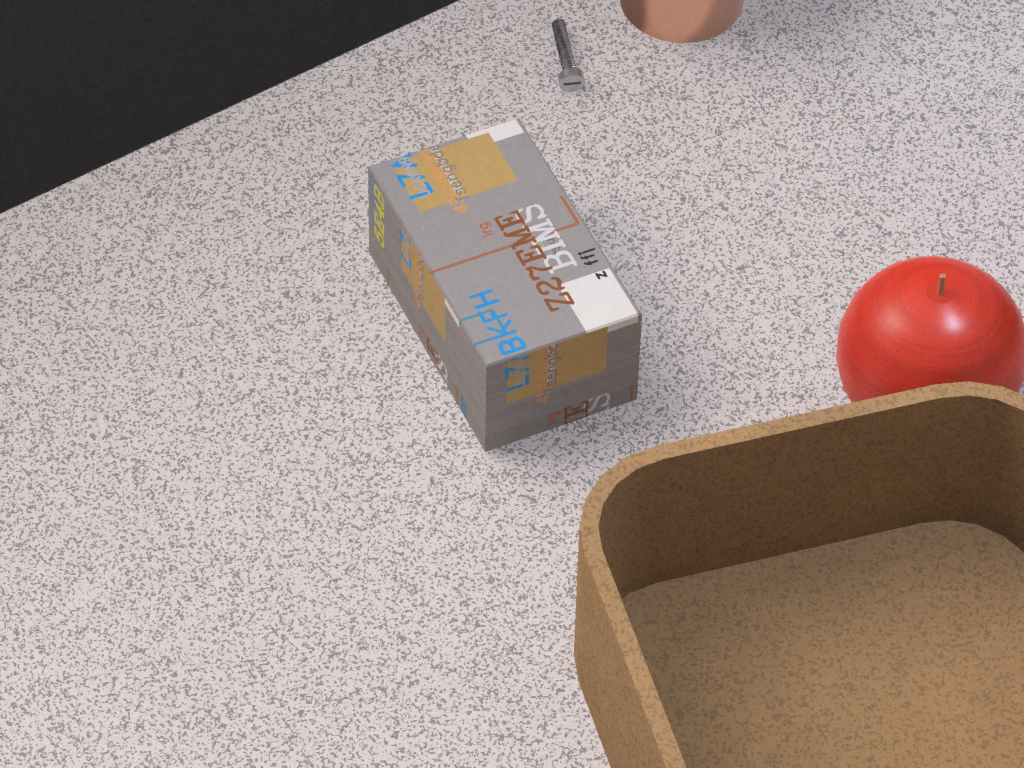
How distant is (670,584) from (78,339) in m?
0.270

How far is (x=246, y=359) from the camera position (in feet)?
5.639

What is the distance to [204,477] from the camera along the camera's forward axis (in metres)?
1.679

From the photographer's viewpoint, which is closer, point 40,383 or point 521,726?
point 521,726

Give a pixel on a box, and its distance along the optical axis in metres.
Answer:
(503, 284), 1.675 metres

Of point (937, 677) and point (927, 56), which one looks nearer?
point (937, 677)

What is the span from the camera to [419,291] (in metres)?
1.703

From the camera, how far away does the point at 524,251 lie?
1686mm

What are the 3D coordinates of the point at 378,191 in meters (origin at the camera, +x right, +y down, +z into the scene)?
(-0.054, -0.078, 1.712)

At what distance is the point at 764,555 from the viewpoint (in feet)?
5.419

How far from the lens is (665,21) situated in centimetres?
182.7

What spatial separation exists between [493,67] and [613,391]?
0.198m

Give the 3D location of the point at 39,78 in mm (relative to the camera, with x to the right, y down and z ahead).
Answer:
(-216, -140, 1928)

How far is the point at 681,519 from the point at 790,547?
0.058 metres

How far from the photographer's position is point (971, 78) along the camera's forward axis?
1.827 metres

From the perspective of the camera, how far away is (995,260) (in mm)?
1760

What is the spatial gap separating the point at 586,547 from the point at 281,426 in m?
0.189

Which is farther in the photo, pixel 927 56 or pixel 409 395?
pixel 927 56
